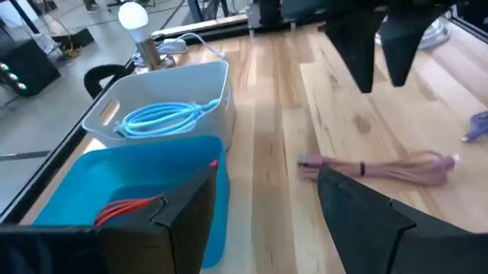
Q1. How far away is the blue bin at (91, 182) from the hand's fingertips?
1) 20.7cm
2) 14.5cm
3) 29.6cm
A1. 3) 29.6cm

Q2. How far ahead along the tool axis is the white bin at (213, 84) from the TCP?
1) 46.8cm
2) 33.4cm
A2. 2) 33.4cm

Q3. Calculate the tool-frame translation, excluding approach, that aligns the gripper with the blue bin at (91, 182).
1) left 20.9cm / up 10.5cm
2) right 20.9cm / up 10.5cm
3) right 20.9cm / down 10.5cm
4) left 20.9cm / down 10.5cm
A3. 4) left 20.9cm / down 10.5cm

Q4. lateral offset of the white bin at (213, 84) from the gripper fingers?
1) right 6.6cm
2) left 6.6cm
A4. 2) left 6.6cm

